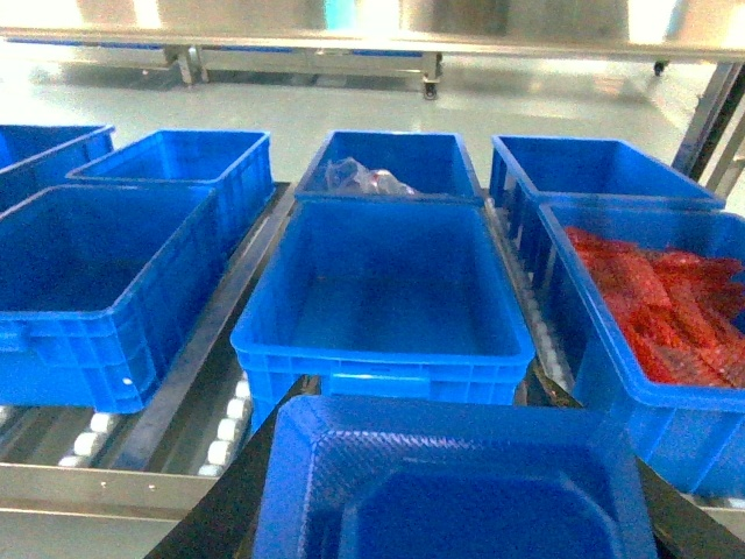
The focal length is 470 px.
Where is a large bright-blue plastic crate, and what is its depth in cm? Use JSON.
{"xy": [376, 478], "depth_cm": 6.2}
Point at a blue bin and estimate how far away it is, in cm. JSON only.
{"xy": [73, 146], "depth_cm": 113.7}
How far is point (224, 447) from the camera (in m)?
0.586
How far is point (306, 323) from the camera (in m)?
0.791
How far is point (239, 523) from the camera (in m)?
0.062
